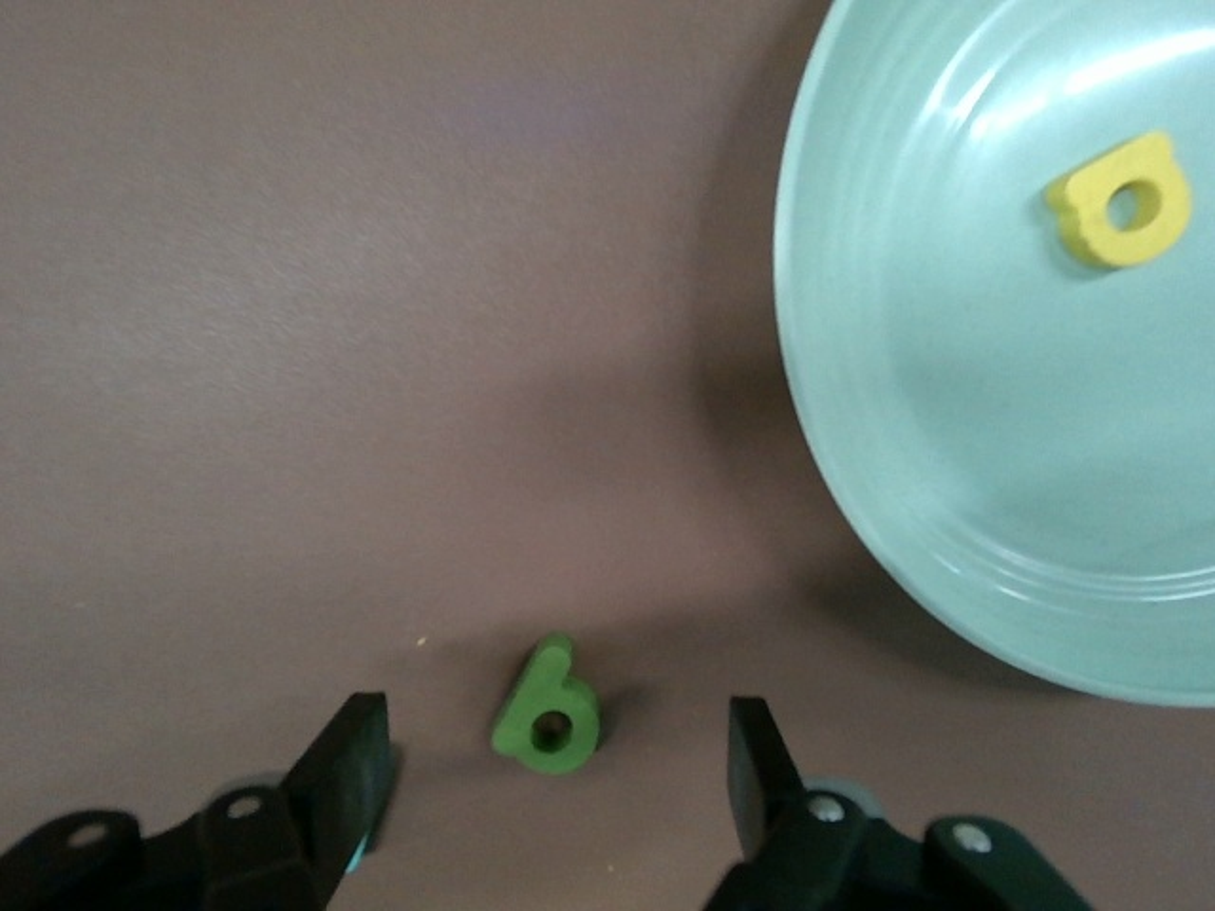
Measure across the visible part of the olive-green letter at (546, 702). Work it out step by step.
Real size ≈ 2.4 cm
Opposite edges: (514, 686), (601, 729)
Apparent size = √((601 - 514)² + (729 - 686)²) = 97 px
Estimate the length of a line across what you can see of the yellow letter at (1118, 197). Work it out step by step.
Real size ≈ 2.5 cm
Opposite edges: (1101, 155), (1146, 262)
Apparent size = √((1146 - 1101)² + (262 - 155)²) = 116 px
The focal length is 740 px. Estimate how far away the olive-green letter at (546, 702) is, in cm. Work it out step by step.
Depth = focal length · real size / apparent size = 740 · 2.4 / 97 = 18.3 cm
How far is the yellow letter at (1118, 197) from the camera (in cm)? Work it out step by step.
Depth = focal length · real size / apparent size = 740 · 2.5 / 116 = 15.9 cm
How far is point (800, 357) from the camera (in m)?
0.145
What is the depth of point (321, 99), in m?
0.163
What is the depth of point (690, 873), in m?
0.196
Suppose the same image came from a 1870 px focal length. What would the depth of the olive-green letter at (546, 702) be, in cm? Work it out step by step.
Depth = focal length · real size / apparent size = 1870 · 2.4 / 97 = 46.3 cm
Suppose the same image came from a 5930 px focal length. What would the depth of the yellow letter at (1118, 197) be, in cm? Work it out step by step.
Depth = focal length · real size / apparent size = 5930 · 2.5 / 116 = 127.8 cm
